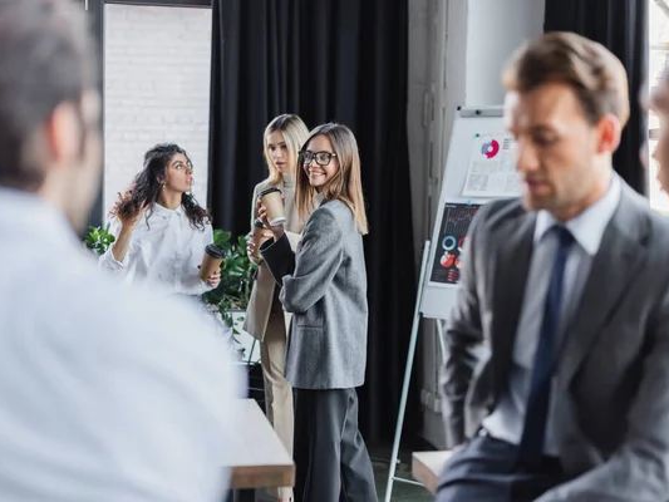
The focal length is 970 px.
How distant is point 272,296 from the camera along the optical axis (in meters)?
3.83

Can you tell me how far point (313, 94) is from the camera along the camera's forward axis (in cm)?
511

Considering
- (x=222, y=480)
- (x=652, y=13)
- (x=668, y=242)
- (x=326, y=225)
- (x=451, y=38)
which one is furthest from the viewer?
(x=451, y=38)

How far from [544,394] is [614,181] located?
330 millimetres

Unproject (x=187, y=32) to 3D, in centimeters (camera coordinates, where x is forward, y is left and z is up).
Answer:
(522, 79, 118)

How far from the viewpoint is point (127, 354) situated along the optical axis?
0.83 m

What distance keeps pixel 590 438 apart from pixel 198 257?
2.96 meters

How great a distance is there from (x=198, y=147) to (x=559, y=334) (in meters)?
4.04

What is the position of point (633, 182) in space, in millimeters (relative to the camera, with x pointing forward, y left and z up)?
(3825, -1176, 269)

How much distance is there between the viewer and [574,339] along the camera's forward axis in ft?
4.43

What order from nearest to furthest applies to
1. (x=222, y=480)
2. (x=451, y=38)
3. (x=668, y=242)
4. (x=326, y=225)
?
(x=222, y=480) < (x=668, y=242) < (x=326, y=225) < (x=451, y=38)

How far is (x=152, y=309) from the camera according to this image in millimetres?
858

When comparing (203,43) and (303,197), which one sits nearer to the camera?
(303,197)

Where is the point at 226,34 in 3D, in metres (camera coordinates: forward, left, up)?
(5.00, 0.56, 1.11)

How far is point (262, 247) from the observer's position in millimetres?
3560

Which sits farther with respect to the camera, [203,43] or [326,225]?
[203,43]

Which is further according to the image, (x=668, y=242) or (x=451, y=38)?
(x=451, y=38)

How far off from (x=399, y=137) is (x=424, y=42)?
0.55m

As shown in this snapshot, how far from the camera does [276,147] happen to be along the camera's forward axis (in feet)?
13.4

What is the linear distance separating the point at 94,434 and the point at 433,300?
328cm

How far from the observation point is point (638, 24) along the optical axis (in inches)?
152

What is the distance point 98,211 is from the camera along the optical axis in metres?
5.06

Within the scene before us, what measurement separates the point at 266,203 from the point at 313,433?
836 mm
